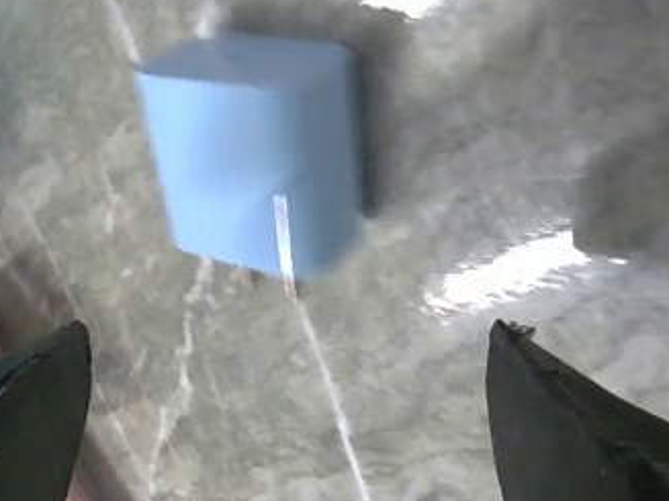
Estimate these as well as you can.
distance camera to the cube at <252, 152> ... 15.3 centimetres
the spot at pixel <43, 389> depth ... 12.4 centimetres
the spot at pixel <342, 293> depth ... 20.0 centimetres
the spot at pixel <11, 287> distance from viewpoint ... 28.5 centimetres
